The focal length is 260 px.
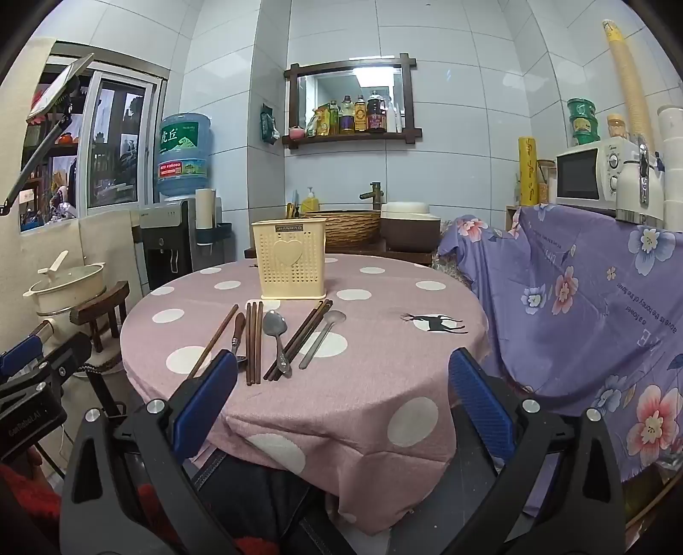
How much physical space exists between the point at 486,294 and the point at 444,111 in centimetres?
101.9

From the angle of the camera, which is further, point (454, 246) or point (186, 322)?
point (454, 246)

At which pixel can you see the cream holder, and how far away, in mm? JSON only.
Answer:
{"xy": [290, 264], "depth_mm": 496}

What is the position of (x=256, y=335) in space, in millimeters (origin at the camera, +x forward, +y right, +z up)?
(364, -126, -87)

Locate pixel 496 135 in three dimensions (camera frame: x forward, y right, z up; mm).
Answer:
(1118, 852, 778)

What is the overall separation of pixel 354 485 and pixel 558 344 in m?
0.729

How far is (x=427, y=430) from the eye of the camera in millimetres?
259

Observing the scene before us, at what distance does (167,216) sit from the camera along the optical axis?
893 millimetres

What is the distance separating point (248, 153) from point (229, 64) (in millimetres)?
565

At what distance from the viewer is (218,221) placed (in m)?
1.129

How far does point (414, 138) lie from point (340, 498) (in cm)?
143.8

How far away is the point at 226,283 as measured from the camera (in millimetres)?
630

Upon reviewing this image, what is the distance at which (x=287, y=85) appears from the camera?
4.159 feet

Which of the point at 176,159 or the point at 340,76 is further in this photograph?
the point at 340,76

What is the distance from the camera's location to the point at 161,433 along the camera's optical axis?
0.169 ft

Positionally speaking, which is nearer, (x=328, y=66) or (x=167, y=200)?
(x=167, y=200)

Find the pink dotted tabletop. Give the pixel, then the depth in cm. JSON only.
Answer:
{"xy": [384, 349], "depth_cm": 33.2}

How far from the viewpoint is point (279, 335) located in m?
0.373

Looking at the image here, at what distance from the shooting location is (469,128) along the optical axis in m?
1.148
